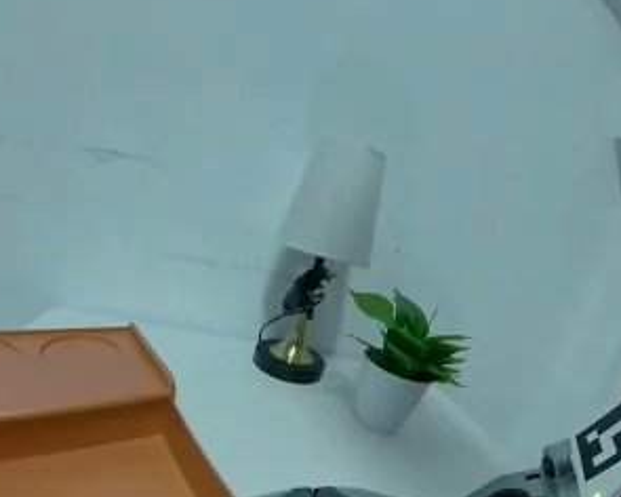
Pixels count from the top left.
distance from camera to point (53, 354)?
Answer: 25.2 centimeters.
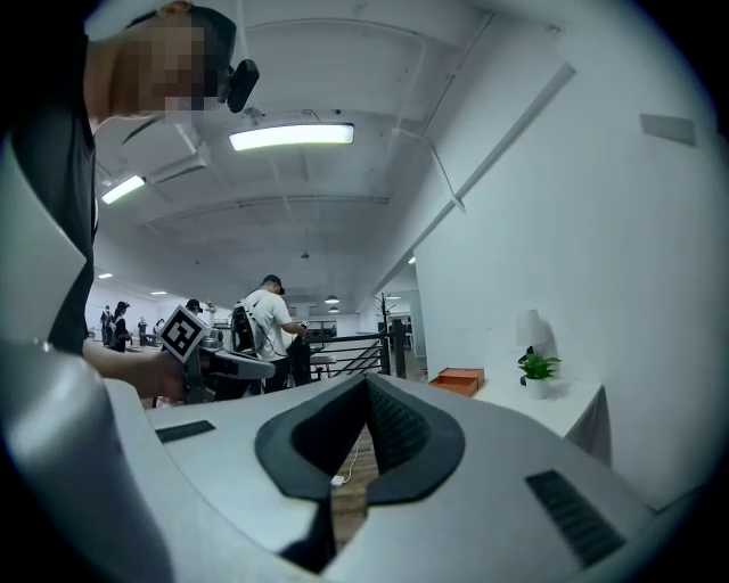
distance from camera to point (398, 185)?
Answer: 248.3 centimeters.
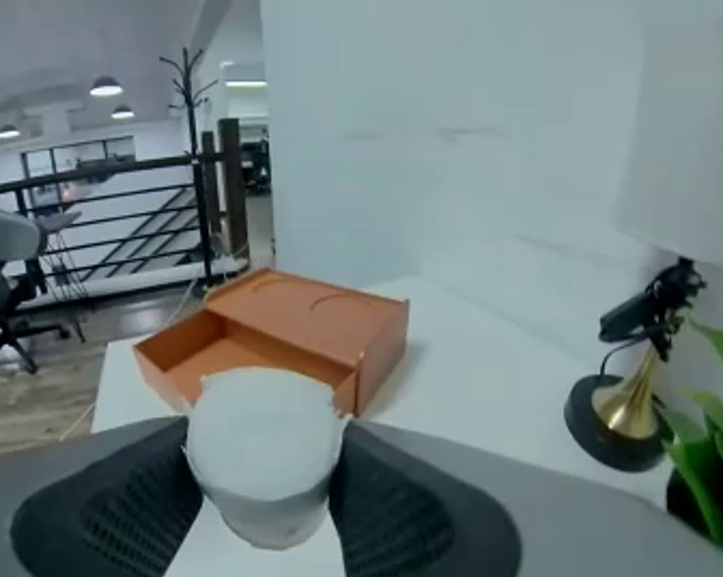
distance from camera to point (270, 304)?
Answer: 42.3 centimeters.
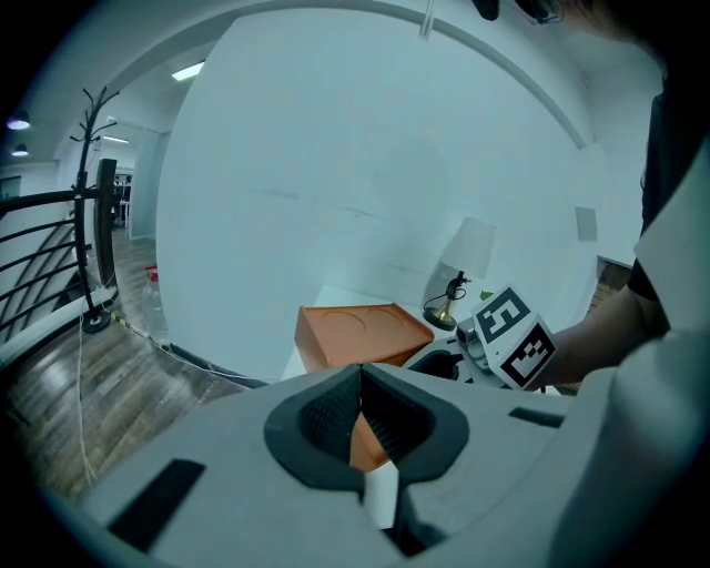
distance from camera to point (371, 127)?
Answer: 45.7 centimeters.
